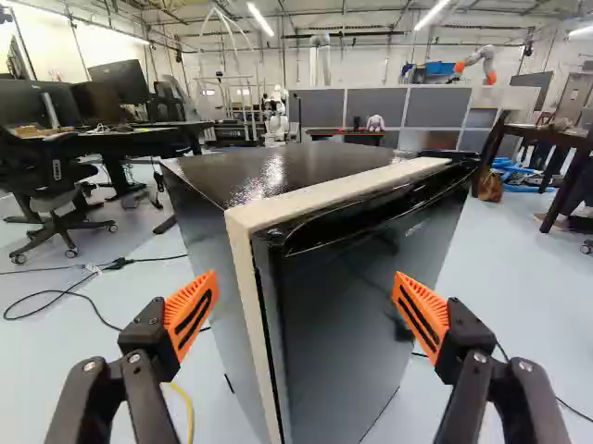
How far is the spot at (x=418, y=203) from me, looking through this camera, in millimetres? The camera is 303 mm from the spot at (x=418, y=203).
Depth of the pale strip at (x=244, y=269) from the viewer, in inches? Roughly 8.9 in.
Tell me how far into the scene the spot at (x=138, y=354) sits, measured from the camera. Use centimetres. Close to 10.3 cm.
